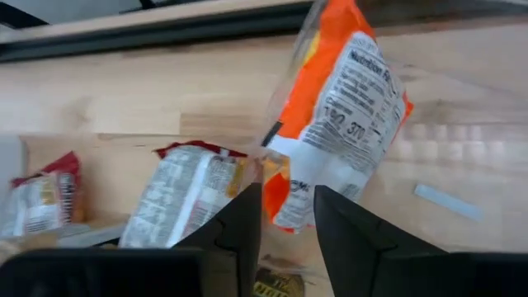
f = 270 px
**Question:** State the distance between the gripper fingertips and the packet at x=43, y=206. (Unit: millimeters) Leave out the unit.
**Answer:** 305

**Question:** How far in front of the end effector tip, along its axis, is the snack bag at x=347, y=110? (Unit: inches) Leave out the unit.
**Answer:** 0.7

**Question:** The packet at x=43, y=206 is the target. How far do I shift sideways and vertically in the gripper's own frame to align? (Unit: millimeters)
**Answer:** left by 247; down by 100

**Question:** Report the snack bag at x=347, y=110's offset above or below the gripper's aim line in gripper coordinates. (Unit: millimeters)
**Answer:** up by 31

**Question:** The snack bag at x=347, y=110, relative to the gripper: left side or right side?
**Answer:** right

